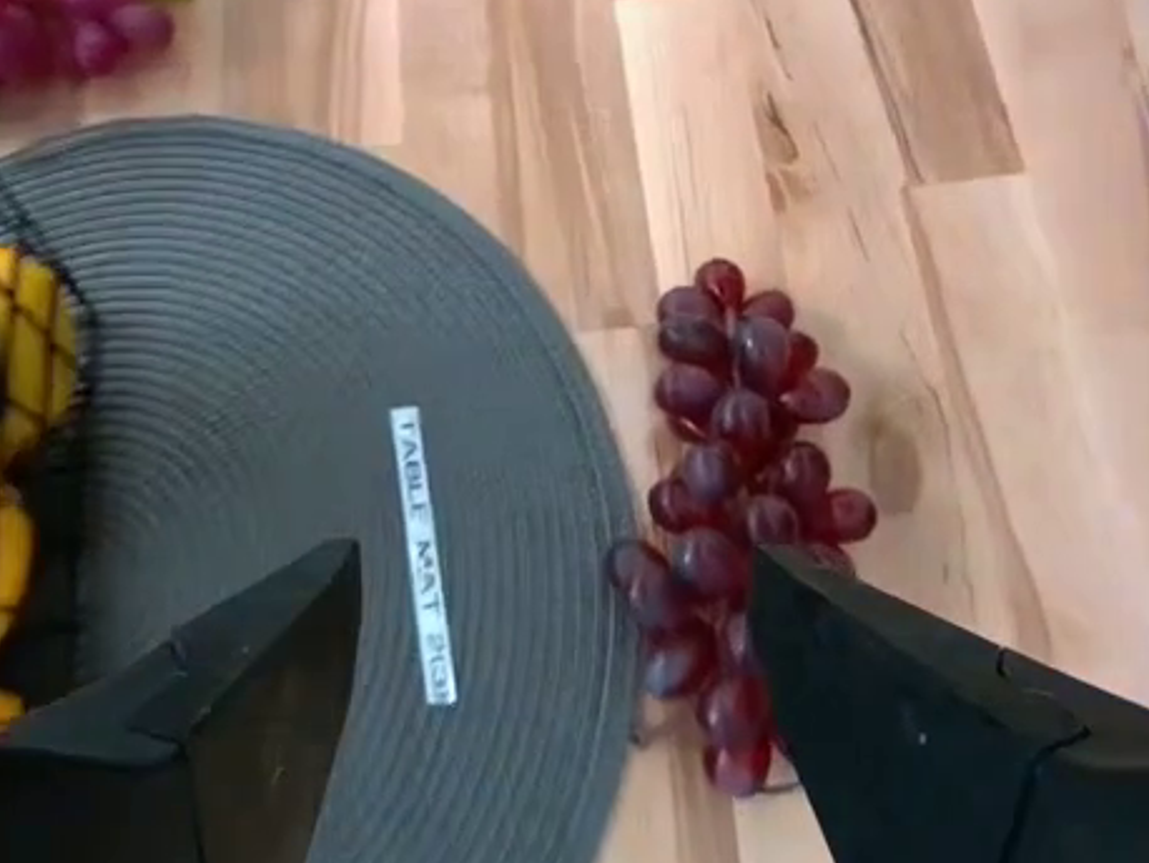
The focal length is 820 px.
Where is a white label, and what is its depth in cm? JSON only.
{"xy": [420, 588], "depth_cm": 25.8}
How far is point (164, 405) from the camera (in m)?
0.287
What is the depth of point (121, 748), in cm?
5.7
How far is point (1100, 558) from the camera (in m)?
0.239
